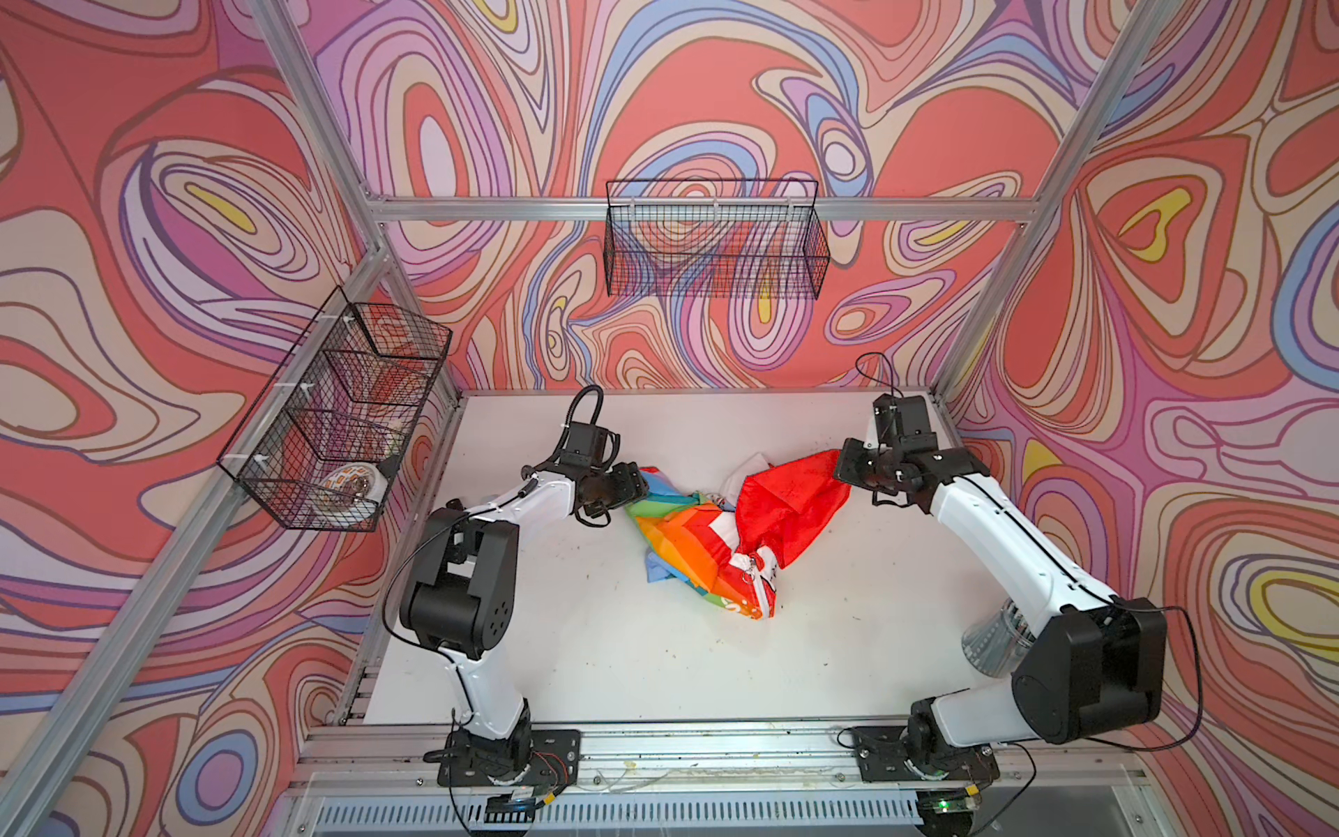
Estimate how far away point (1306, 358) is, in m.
0.539
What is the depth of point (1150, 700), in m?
0.439
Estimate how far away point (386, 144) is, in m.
0.838
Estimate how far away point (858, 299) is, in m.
1.076
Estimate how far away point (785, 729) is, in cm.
78.5
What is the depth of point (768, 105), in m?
0.818
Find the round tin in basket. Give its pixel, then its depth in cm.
(354, 489), 71.7 cm
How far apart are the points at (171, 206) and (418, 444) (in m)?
0.609
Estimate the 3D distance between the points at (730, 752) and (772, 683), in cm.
11.9
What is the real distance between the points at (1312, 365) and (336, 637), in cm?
132.6
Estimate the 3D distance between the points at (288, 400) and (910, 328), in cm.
115.6
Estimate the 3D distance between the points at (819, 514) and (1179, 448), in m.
0.474
